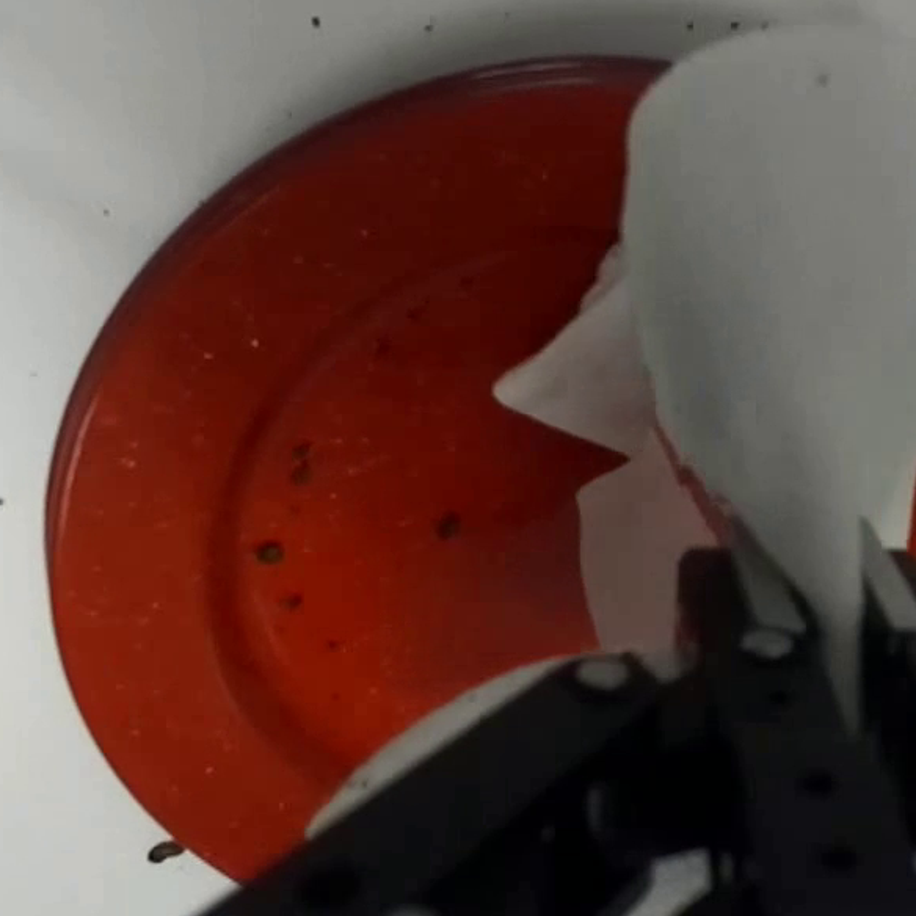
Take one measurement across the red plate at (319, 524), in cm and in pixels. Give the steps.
Actual span ≈ 12.8 cm
Edge pixels: (62, 428), (580, 484)
Span in pixels = sqrt((580 - 62)^2 + (484 - 428)^2) = 521 px
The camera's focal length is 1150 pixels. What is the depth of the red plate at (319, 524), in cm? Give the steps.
Depth = focal length * actual span / span in pixels = 1150 * 12.8 / 521 = 28.3 cm
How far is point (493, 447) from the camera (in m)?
0.30
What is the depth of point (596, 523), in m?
0.31
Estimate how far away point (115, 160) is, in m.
0.26
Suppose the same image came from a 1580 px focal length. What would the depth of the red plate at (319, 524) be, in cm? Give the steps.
Depth = focal length * actual span / span in pixels = 1580 * 12.8 / 521 = 38.8 cm
